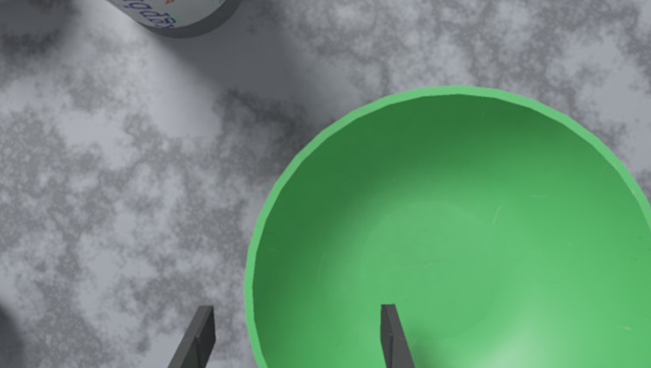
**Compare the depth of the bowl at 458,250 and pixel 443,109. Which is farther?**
bowl at 458,250

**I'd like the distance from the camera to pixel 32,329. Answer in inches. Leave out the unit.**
8.1

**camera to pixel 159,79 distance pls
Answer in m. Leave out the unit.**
0.198

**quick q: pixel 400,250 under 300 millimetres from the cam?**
Yes

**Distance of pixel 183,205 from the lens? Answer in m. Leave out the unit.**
0.199

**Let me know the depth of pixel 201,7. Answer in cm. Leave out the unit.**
17.2

